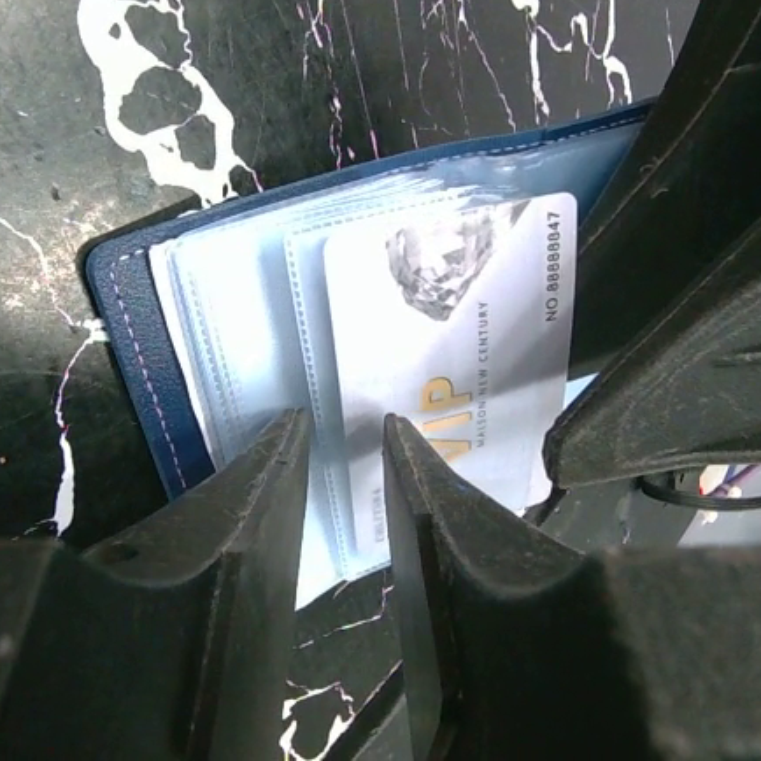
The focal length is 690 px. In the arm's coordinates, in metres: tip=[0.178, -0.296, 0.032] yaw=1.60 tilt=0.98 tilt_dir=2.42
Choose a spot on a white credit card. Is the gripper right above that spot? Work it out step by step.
White credit card: pixel (451, 304)
Spot straight below the gripper: (326, 424)
Gap right in the picture ≈ 0.018 m
Gap up in the picture ≈ 0.027 m
Picture right, in the arm's axes = (cos(yaw), sin(yaw)) = (cos(1.60), sin(1.60)) = (-0.029, 1.000)
Picture up, in the arm's axes = (-sin(yaw), cos(yaw)) = (-1.000, -0.029)
Move = gap right * picture right + gap up * picture up = 0.018 * (-0.029, 1.000) + 0.027 * (-1.000, -0.029) = (-0.028, 0.017) m
Goal = tip + move = (0.178, -0.296) + (-0.028, 0.017) = (0.150, -0.279) m
Length of the move = sqrt((-0.028)^2 + 0.017^2) = 0.033 m
Lined up (within 0.02 m)? 0.033 >= 0.02, so no
